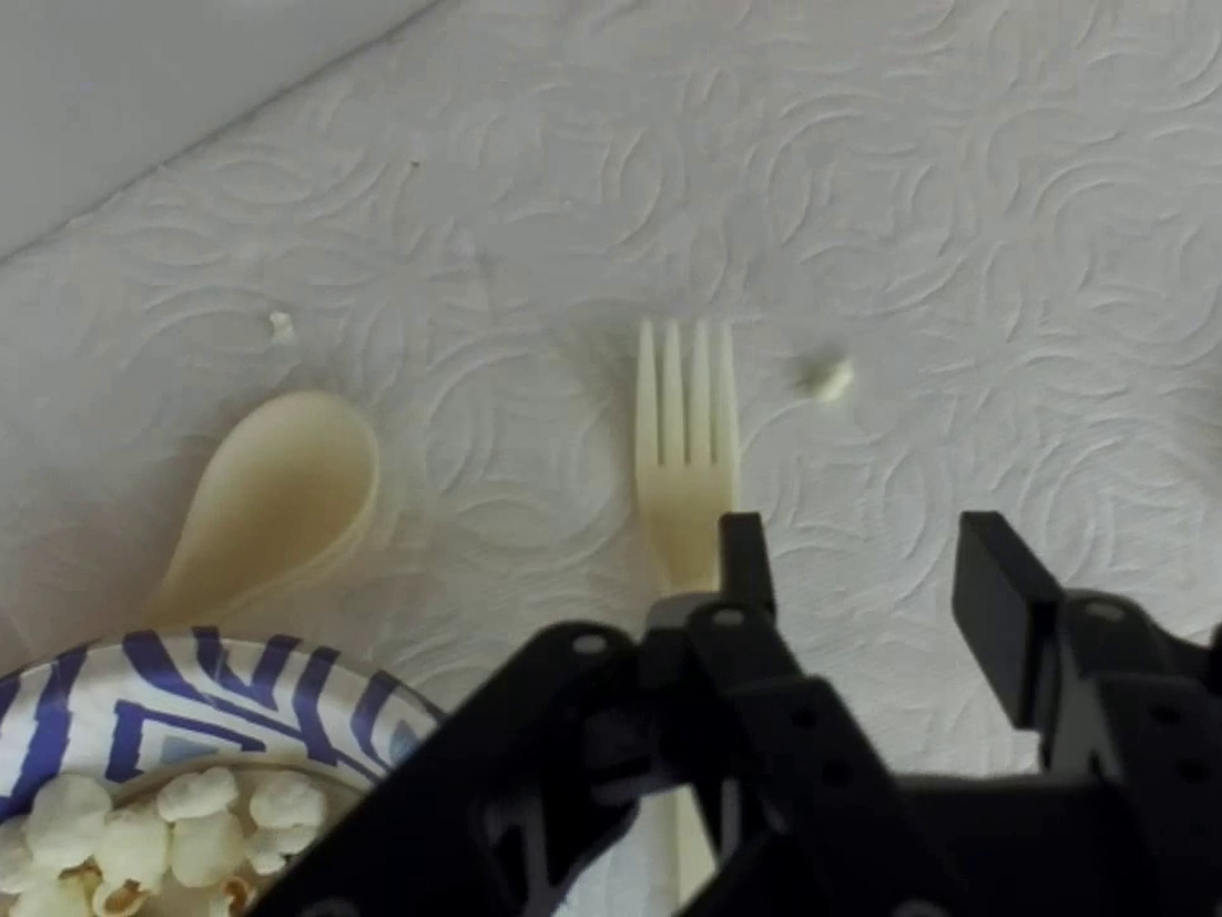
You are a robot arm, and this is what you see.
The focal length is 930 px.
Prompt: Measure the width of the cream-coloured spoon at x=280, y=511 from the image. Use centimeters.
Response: 3.6 centimeters

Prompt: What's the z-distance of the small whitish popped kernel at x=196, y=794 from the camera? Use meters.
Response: 0.188 meters

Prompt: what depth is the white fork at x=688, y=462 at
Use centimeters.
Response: 22.3 centimeters

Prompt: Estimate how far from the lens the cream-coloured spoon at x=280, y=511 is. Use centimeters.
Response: 20.9 centimeters

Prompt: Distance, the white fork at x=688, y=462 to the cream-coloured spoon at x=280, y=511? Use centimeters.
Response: 9.3 centimeters

